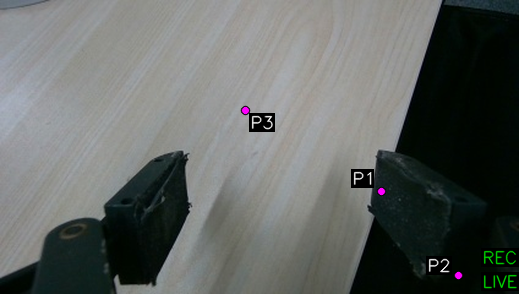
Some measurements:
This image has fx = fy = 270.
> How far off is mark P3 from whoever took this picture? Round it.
14 cm
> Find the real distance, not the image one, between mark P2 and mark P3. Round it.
10 cm
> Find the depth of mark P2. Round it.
7 cm
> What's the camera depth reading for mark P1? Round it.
9 cm
